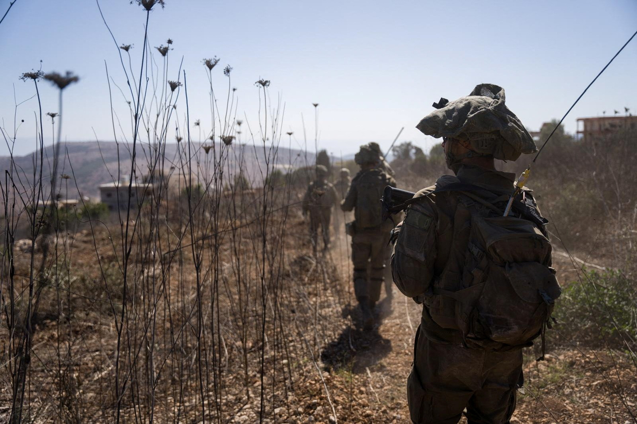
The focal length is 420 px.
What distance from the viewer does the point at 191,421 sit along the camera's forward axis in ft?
9.08

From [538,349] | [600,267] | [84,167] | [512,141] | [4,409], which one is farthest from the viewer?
[84,167]

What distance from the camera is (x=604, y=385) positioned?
114 inches

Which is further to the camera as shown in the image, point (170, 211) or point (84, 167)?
point (170, 211)

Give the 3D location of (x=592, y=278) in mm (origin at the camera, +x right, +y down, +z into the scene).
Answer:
(2409, 583, 3686)

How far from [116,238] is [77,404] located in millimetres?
7034

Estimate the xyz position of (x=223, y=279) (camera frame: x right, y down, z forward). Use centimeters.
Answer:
(-78, 56, 344)

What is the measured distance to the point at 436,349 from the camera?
1834mm

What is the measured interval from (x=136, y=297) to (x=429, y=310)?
4.85ft

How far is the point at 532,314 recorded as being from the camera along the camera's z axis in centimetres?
155

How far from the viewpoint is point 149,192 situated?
2.39 metres

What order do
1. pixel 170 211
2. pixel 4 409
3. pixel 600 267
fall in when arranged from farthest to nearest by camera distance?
1. pixel 170 211
2. pixel 600 267
3. pixel 4 409

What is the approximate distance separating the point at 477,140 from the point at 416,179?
1002 centimetres

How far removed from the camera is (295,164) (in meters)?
3.39

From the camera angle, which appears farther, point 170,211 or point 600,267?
point 170,211

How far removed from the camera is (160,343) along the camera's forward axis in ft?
13.4

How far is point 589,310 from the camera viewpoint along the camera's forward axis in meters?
3.66

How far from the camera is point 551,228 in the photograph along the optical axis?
7.44 m

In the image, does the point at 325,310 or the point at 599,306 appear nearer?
the point at 599,306

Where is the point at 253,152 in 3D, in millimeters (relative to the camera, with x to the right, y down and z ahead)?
(-471, -431, 3055)

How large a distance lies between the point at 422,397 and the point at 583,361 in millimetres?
2180

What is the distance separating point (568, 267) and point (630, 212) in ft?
6.52

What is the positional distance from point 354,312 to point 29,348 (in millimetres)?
3654
